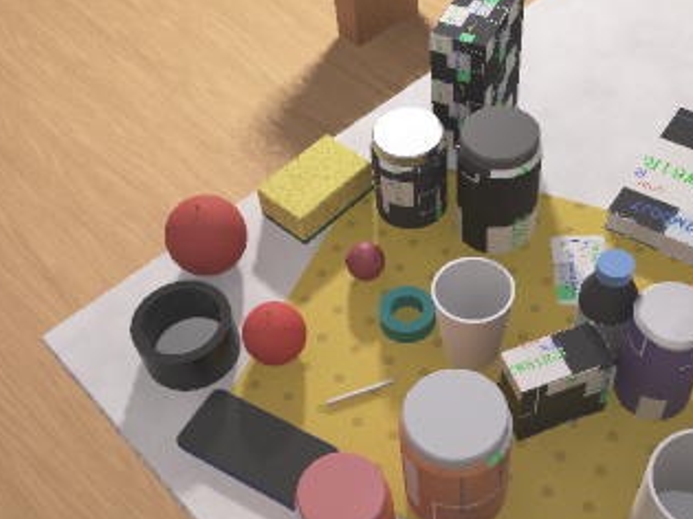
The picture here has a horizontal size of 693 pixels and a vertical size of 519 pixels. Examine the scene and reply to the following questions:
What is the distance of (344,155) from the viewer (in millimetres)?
993

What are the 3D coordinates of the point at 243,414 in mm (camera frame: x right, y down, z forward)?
(-95, 143, 838)

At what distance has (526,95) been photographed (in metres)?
1.085

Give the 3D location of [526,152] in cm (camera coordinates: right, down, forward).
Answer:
(16.3, -9.6, 83.8)

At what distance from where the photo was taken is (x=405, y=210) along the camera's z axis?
3.088 ft

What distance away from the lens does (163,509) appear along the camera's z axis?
5.253ft

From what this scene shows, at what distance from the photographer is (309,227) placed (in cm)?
95.8

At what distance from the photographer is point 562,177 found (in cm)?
99.9

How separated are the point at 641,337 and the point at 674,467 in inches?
4.20

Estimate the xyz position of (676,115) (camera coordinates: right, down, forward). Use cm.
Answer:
(35.5, -15.5, 100.2)

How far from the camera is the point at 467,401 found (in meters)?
0.685

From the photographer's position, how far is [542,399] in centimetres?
75.7

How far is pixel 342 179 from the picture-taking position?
3.183ft
